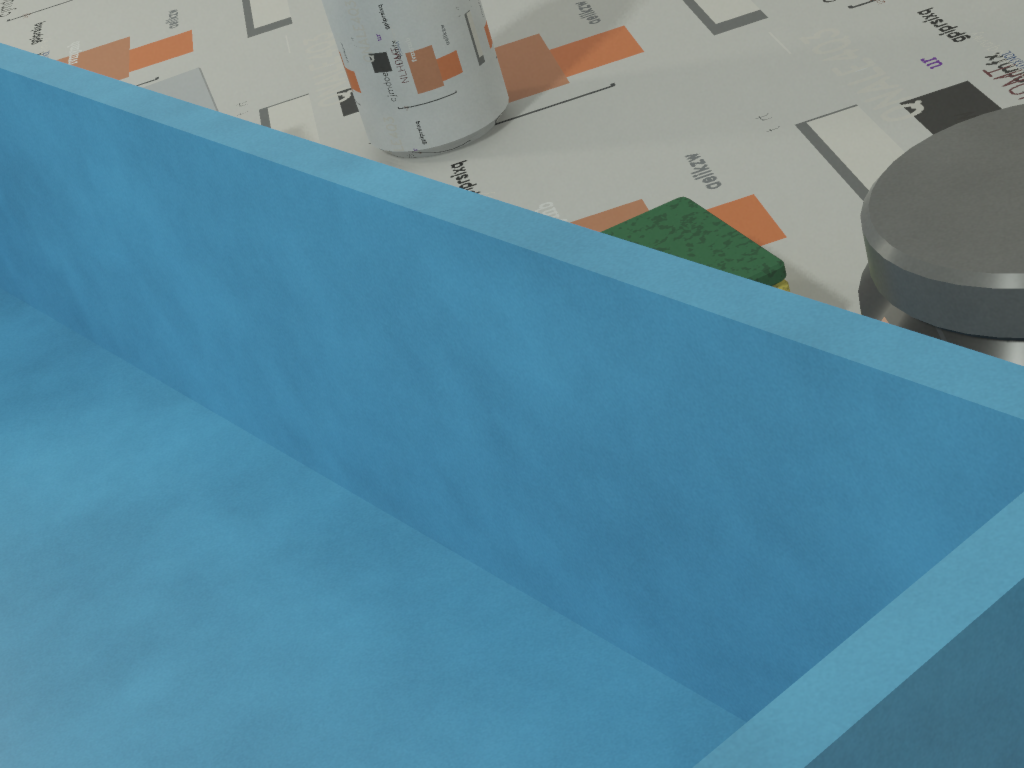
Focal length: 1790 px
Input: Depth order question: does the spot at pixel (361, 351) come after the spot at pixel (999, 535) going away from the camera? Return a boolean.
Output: True
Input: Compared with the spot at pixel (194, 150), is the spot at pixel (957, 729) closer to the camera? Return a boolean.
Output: True
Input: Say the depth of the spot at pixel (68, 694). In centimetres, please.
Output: 48.5 centimetres
